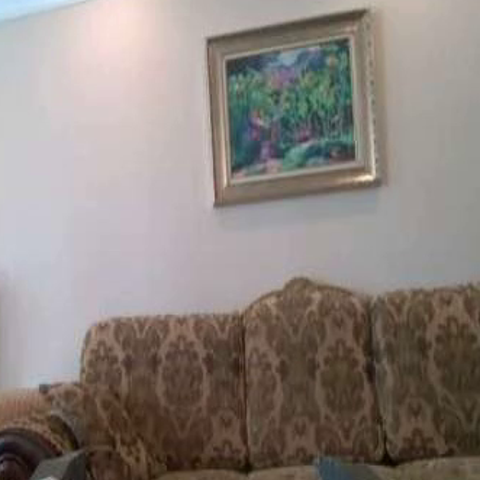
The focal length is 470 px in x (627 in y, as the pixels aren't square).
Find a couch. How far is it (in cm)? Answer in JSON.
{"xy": [461, 390], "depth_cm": 174.6}
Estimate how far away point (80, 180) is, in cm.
248.3
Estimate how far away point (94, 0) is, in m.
2.51
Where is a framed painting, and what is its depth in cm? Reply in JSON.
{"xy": [290, 86], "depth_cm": 228.5}
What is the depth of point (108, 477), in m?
1.56
